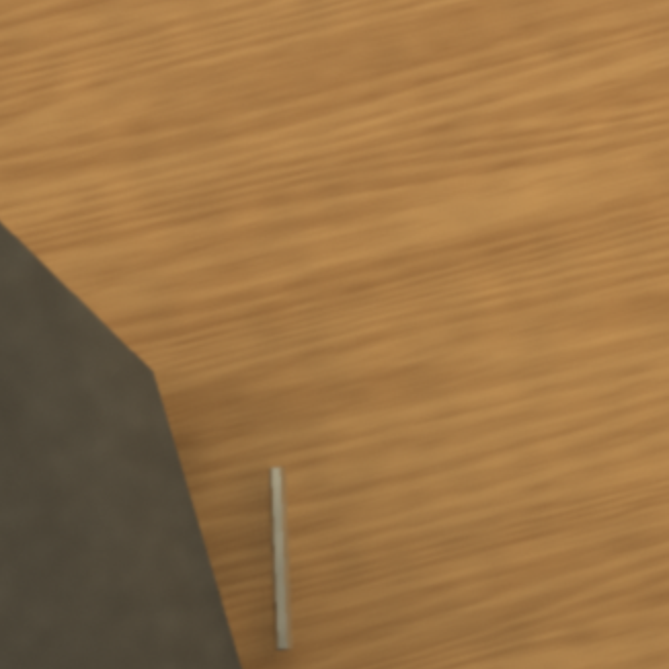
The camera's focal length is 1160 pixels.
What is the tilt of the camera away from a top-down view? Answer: 16°
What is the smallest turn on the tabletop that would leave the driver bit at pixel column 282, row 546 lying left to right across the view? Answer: 87°
